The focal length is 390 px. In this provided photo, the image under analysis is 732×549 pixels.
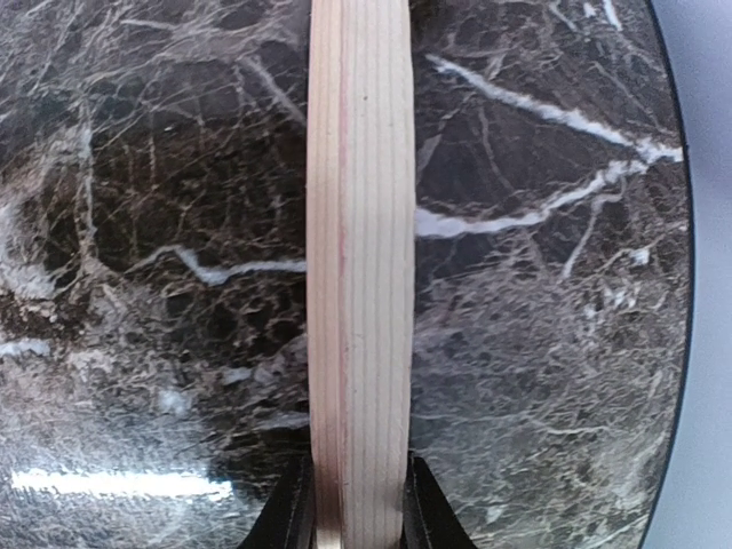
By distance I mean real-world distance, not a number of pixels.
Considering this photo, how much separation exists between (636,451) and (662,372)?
3.6 centimetres

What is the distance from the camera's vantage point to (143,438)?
91 millimetres

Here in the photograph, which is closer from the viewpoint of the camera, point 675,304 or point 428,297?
point 428,297

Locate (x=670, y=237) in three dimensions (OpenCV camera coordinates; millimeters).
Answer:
(124, -15, 119)

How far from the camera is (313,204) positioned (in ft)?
0.292

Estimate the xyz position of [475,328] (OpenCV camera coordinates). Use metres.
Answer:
(0.033, 0.015, 0.106)

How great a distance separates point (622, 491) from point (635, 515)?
0.096 ft

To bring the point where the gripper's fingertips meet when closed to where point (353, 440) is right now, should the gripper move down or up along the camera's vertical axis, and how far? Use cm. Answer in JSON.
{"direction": "up", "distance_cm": 1.9}

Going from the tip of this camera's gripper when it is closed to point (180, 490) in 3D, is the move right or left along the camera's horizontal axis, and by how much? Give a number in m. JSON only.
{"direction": "left", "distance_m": 0.051}

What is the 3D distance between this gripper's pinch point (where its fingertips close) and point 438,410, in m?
0.030

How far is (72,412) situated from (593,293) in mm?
164

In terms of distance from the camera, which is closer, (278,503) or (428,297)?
(278,503)

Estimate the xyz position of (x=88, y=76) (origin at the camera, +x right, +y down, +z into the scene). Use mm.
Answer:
(-72, -54, 80)

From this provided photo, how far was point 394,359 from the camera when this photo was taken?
0.072m

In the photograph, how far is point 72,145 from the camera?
8.1cm

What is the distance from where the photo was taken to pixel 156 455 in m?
0.092

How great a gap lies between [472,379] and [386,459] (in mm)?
43

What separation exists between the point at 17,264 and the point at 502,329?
0.459 ft

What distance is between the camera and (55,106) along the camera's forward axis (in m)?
0.079

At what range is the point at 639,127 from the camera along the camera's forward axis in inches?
4.43

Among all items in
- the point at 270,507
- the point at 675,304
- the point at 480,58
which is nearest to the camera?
the point at 270,507

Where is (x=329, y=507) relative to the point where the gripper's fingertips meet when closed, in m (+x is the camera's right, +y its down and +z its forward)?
(-0.006, 0.001, -0.015)

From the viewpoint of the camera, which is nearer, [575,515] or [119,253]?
[119,253]

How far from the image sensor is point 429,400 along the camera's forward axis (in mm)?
105

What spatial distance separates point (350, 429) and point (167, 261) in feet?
0.193

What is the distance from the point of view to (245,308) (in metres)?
0.094

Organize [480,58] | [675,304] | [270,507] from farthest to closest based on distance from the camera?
[675,304], [480,58], [270,507]
